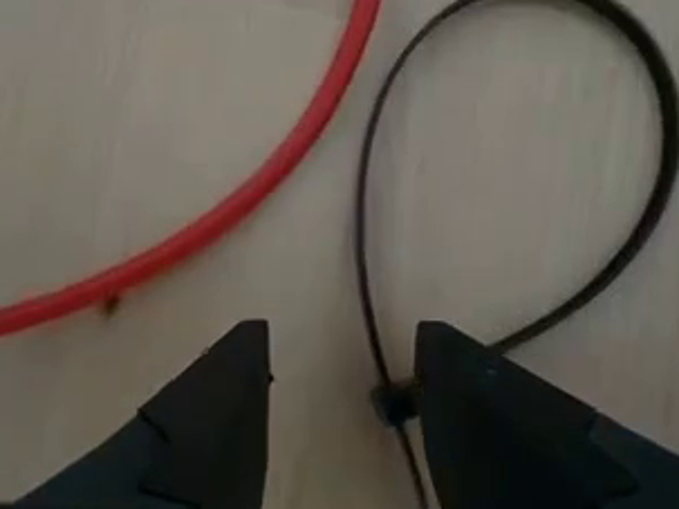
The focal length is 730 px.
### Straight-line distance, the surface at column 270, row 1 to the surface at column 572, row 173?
They're about 6.2 centimetres apart.

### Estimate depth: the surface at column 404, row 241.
12.7 centimetres from the camera.

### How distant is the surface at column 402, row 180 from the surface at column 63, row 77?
Around 6.1 centimetres.

